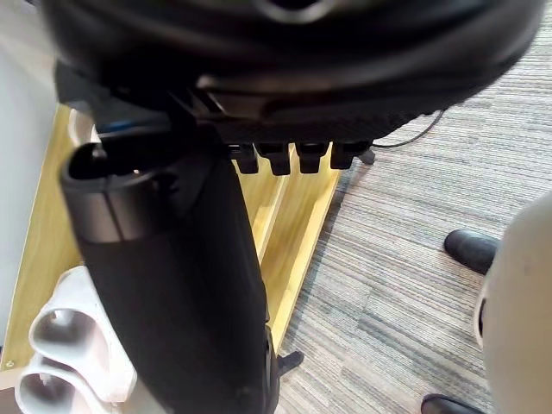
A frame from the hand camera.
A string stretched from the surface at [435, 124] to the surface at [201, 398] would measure 65 centimeters.
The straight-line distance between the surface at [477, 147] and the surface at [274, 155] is 58 centimeters.
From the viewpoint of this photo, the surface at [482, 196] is 50 centimeters away.
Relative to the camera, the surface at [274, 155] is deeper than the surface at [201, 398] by 4 centimeters.
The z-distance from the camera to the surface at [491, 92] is 51 centimeters.
